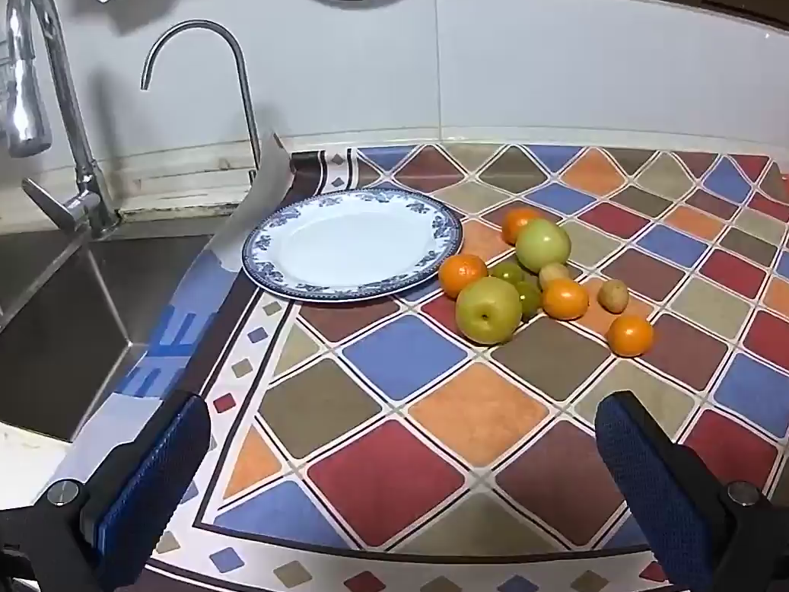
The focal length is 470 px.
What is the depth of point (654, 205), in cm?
52.0
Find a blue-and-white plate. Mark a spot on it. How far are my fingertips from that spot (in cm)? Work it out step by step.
Where the fingertips would meet: pixel (401, 382), depth: about 13.1 cm
Blue-and-white plate: pixel (363, 243), depth: about 47.1 cm
Ahead = object depth - fingertip depth = 47.1 - 13.1 = 34.0 cm
Right of the fingertips: about -3.9 cm
Down from the fingertips: about -5.2 cm
Distance = sqrt(ahead^2 + right^2 + down^2) = sqrt(34.0^2 + (-3.9)^2 + (-5.2)^2) = 34.6 cm
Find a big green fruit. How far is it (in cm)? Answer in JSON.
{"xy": [541, 243], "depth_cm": 39.1}
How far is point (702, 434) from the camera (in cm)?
24.6
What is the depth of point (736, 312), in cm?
34.3
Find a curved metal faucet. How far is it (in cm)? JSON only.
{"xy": [29, 137], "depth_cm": 30.8}
